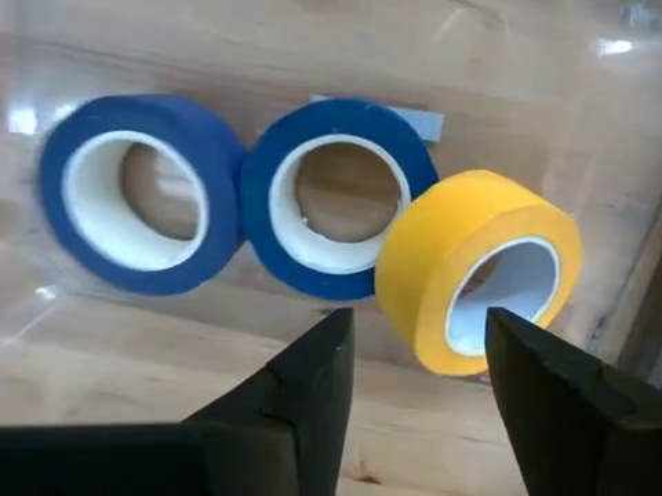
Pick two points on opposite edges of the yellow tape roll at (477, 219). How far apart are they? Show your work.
Physical size ≈ 5.8 cm
Edges: (394, 326), (555, 207)
Size in pixels = sqrt((555 - 394)^2 + (326 - 207)^2) = 200 px
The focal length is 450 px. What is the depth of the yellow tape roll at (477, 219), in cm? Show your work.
Distance from the camera = focal length * physical size / size in pixels = 450 * 5.8 / 200 = 13.1 cm
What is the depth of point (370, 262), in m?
0.148
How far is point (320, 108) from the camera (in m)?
0.130
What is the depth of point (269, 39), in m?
0.147
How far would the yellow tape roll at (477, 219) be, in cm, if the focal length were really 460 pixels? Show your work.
Distance from the camera = focal length * physical size / size in pixels = 460 * 5.8 / 200 = 13.3 cm
